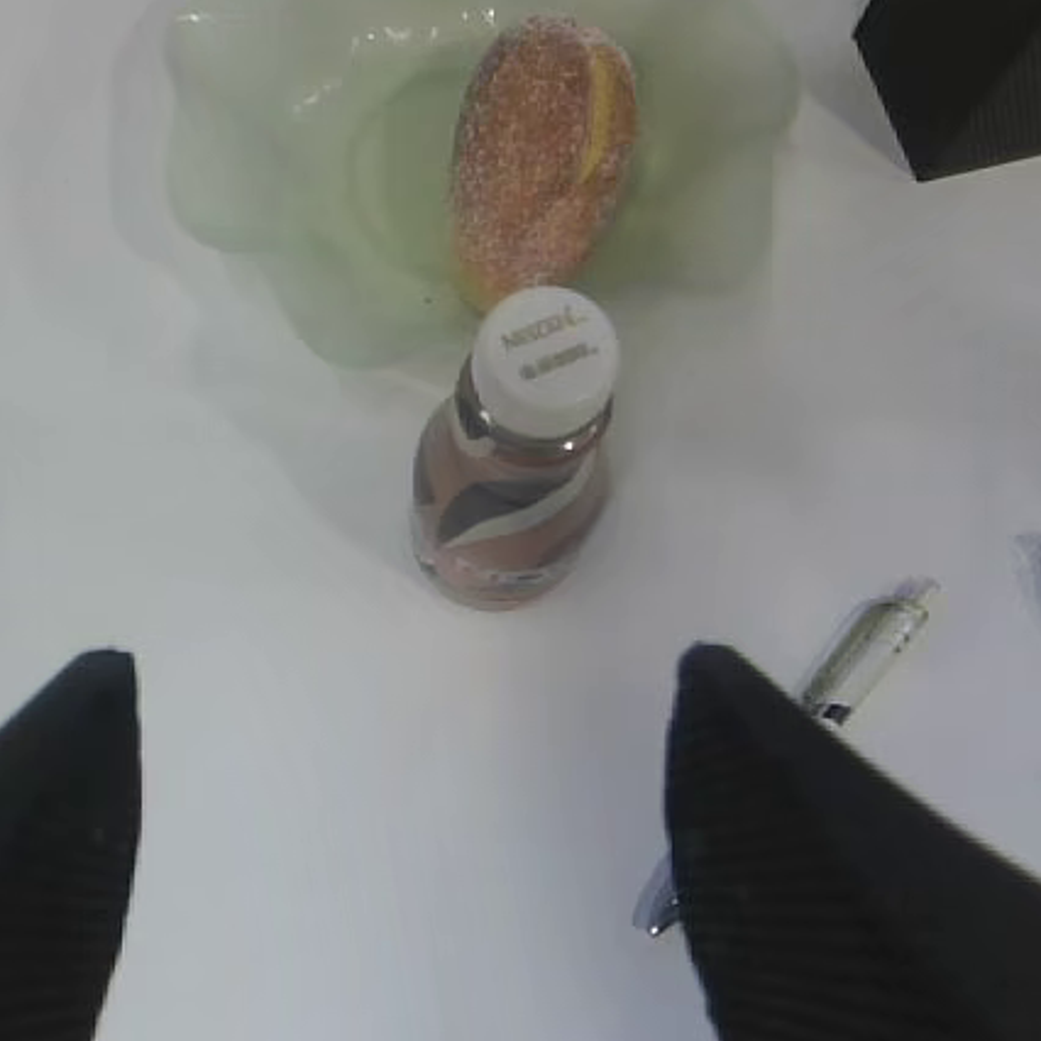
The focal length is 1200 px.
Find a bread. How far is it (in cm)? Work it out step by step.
Location: (546, 125)
Edge pixels: (455, 146), (619, 187)
Apparent size = sqrt((619 - 455)**2 + (187 - 146)**2) = 169 px
Actual size ~ 5.7 cm
Distance from the camera = focal length * actual size / apparent size = 1200 * 5.7 / 169 = 40.5 cm
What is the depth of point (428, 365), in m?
0.435
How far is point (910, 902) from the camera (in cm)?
7.5
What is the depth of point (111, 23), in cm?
48.8
